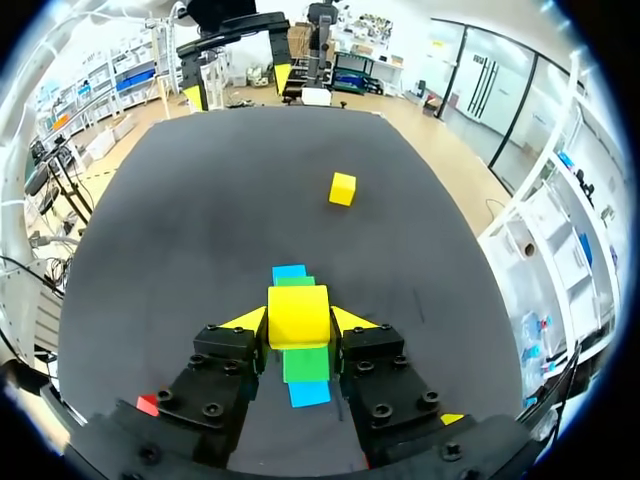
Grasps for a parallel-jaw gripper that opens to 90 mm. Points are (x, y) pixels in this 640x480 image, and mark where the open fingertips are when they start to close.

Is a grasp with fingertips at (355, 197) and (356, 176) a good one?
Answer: No

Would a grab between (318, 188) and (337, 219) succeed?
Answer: No

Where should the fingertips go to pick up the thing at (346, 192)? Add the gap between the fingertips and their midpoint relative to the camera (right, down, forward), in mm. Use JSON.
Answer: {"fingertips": [[323, 189], [358, 197]], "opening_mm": 51, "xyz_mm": [50, -55, 293]}

